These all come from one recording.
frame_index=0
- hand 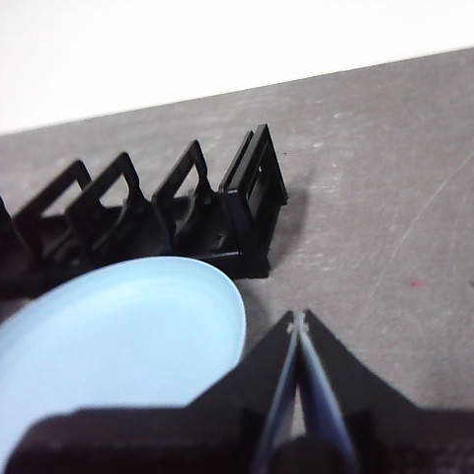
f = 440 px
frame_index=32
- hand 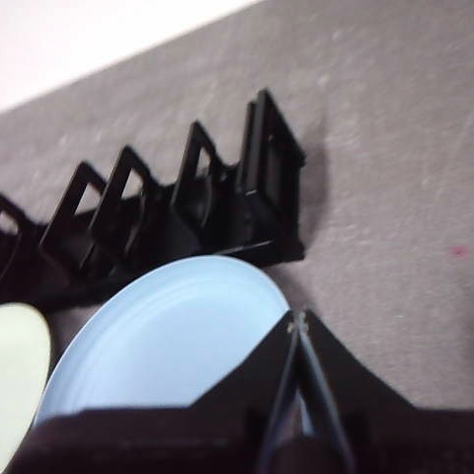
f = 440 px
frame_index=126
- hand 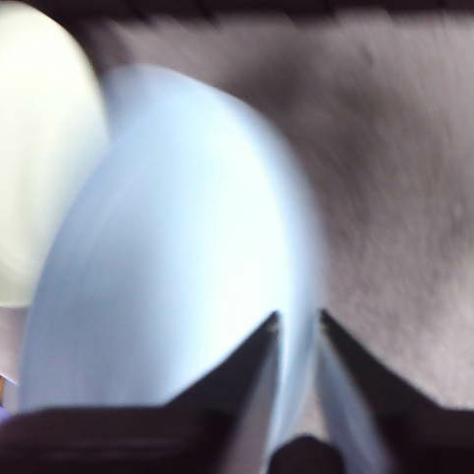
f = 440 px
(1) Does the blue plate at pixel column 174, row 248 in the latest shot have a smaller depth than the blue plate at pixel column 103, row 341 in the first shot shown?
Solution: Yep.
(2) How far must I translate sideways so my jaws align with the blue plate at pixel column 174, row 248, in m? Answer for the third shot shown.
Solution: Left: 0.059 meters.
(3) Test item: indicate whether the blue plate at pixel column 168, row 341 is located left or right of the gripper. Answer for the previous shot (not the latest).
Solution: Left.
